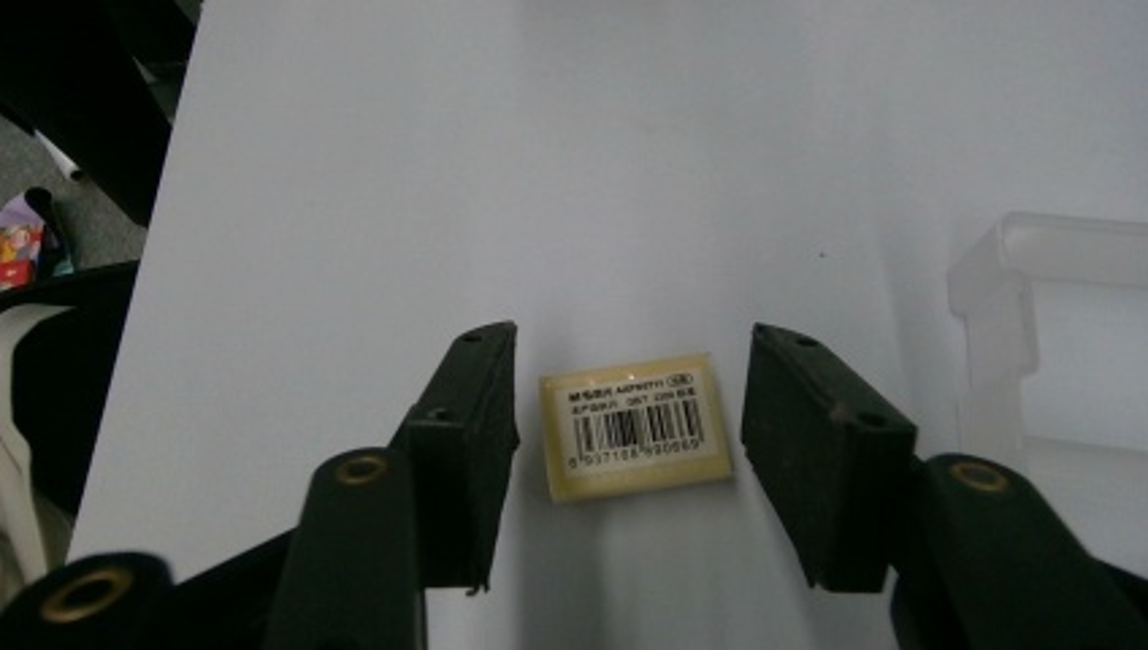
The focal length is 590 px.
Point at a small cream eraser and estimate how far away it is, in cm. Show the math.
Pixel: (634, 431)
Opposite edges: (546, 440), (717, 416)
Size in the image = sqrt((717 - 546)^2 + (440 - 416)^2) = 173 px
True size ≈ 3.1 cm
Distance = focal length * true size / size in the image = 590 * 3.1 / 173 = 10.6 cm
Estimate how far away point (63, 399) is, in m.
0.231
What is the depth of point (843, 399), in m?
0.071
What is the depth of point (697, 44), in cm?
15.4
